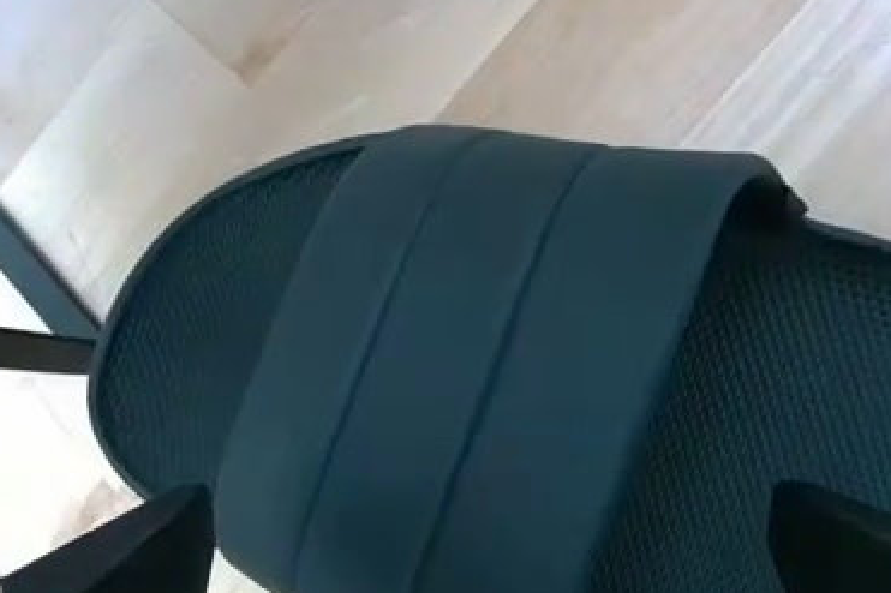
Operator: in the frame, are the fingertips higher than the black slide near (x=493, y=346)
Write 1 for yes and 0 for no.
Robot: 0
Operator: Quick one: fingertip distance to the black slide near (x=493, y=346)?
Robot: 2.3 cm
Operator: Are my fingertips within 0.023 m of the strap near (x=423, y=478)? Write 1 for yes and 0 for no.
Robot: 1
